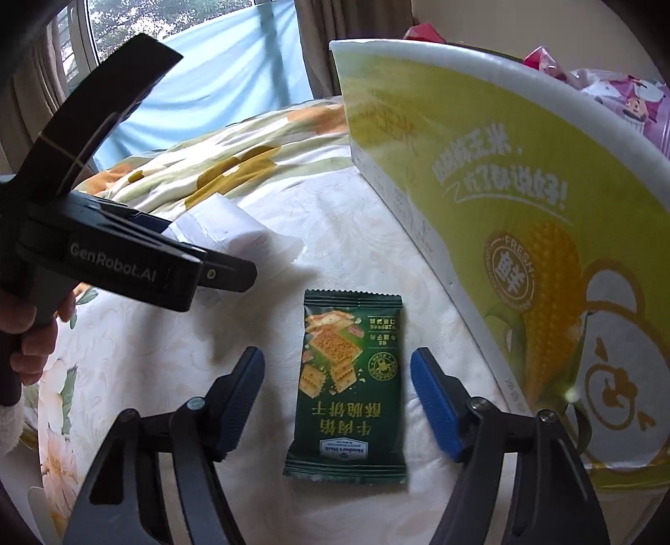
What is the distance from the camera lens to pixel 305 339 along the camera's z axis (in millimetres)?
135

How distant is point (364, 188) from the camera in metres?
0.214

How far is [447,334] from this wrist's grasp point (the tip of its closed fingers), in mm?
61

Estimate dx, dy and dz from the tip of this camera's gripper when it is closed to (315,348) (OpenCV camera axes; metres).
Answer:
(-0.012, -0.004, 0.001)

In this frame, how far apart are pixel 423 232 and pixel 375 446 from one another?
11.4cm

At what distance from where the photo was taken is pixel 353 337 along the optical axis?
131mm

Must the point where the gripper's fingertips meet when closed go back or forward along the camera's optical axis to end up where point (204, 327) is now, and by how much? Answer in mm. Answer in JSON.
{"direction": "forward", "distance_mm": 24}

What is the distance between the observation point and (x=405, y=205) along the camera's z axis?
146mm

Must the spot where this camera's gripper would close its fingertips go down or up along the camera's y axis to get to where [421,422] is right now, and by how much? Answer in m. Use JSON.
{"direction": "down", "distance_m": 0.030}

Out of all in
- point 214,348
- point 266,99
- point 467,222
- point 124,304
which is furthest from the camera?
point 266,99

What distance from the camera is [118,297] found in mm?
180

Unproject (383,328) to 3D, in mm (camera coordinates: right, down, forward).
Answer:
(25, 22, 132)

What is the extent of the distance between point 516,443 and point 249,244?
16.5cm

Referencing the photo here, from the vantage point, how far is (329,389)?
0.386ft

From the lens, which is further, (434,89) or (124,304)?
(124,304)

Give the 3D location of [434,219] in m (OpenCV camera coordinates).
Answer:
(0.048, -0.033, 0.117)

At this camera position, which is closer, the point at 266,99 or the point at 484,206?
the point at 484,206

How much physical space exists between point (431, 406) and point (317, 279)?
10.5 cm

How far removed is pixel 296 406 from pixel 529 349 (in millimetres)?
106

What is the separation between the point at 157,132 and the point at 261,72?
2.043 feet

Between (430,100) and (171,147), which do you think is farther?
(171,147)

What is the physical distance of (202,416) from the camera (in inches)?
2.66

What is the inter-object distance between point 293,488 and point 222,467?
3.9 cm

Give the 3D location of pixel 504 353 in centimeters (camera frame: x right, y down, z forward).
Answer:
(7.2, 2.9, 9.1)

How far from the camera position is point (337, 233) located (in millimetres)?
188

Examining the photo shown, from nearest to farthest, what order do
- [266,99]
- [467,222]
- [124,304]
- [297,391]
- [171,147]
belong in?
1. [467,222]
2. [297,391]
3. [124,304]
4. [171,147]
5. [266,99]

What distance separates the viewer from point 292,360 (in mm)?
134
